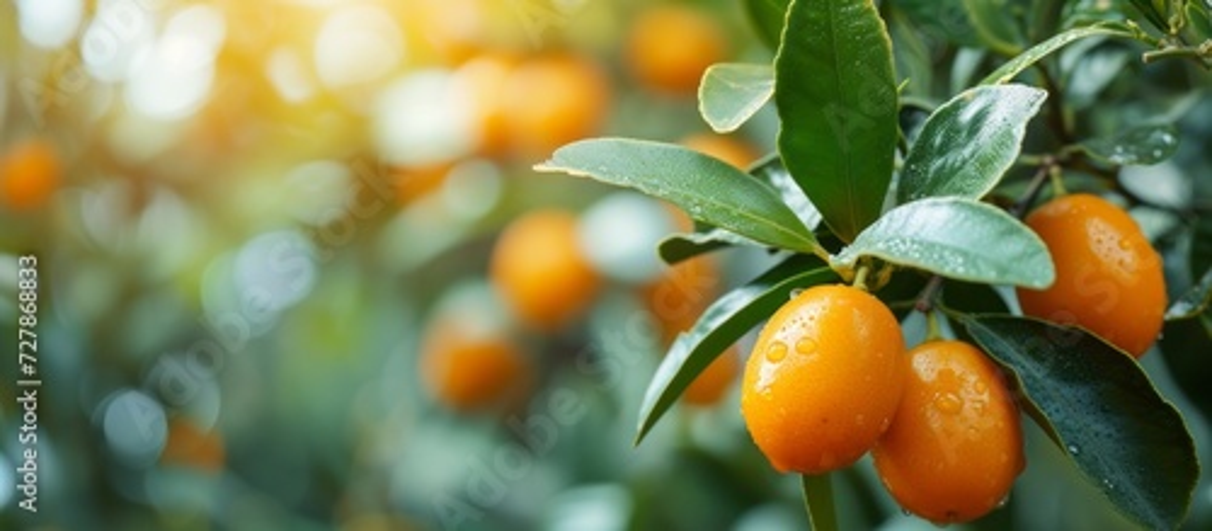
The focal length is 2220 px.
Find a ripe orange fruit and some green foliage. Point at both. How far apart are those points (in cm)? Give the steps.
Ripe orange fruit: at (822, 379), depth ~ 44.8 cm
Green foliage: at (953, 246), depth ~ 42.1 cm
Gap across the image ~ 3.5 cm
Depth gap = 44.8 - 42.1 = 2.7 cm
Straight-line distance = sqrt(gap across the image**2 + depth gap**2) = sqrt(3.5**2 + 2.7**2) = 4.4 cm
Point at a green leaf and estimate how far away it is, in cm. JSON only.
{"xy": [689, 187], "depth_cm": 46.9}
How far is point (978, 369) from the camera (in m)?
0.474
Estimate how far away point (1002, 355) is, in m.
0.482
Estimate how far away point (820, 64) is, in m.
0.472
